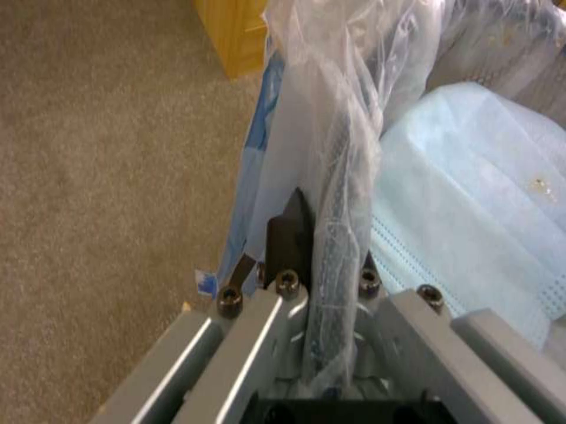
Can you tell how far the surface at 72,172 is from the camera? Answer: In camera coordinates, the surface at 72,172 has a depth of 43.9 centimeters.
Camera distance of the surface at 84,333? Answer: The distance from the camera to the surface at 84,333 is 37.7 centimeters.
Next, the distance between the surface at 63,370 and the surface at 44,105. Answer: Going straight from the surface at 63,370 to the surface at 44,105 covers 31.8 centimeters.
